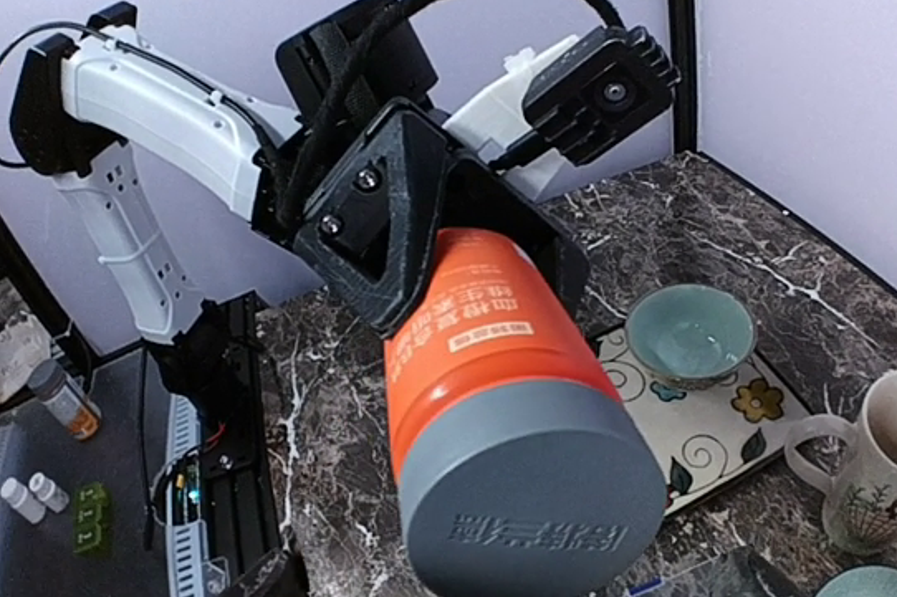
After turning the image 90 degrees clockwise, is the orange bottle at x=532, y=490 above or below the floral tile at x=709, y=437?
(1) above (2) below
1
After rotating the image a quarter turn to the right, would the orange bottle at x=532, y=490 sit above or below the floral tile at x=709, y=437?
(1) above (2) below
1
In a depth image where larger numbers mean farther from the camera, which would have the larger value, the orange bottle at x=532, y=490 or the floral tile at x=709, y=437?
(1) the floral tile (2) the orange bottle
1
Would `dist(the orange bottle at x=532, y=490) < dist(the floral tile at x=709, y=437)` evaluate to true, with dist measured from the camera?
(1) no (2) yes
2
